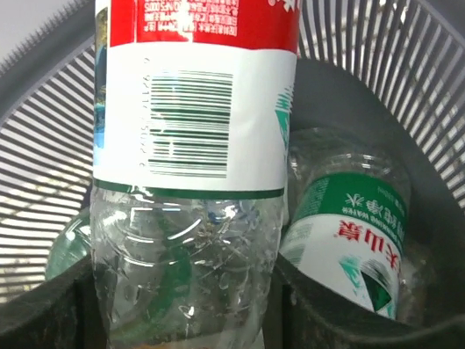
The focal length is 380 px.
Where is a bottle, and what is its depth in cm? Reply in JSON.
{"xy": [350, 186], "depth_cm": 21.6}
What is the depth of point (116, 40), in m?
0.096
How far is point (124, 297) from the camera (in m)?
0.107
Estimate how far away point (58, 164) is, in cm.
23.4
